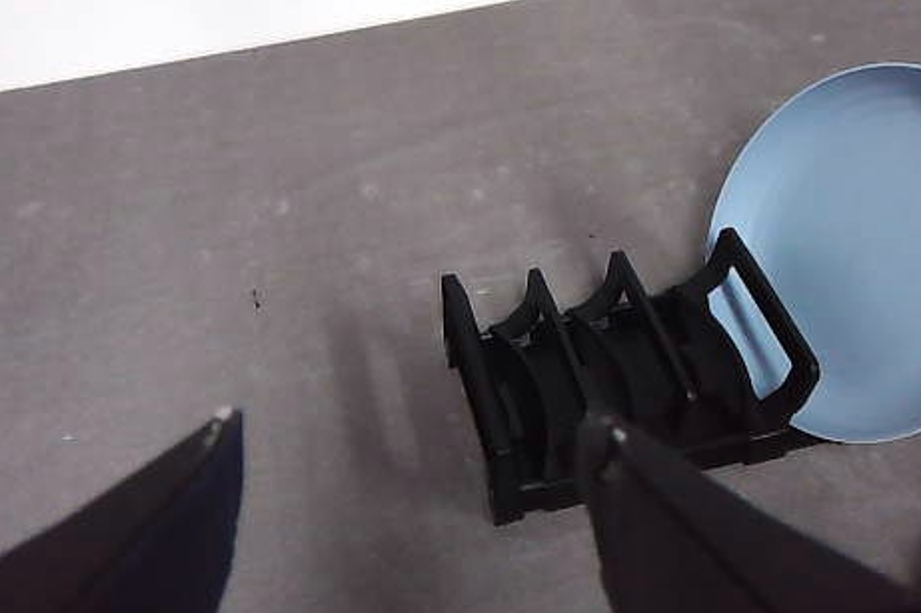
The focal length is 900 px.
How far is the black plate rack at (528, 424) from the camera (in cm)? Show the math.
Physical size ≈ 18.2 cm
Opposite edges: (468, 401), (792, 321)
Size in the image = √((792 − 468)² + (401 − 321)²) = 334 px
Distance from the camera = focal length × physical size / size in the image = 900 × 18.2 / 334 = 49.0 cm
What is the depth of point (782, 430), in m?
0.510
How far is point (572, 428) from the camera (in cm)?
51.4
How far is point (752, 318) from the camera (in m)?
0.563
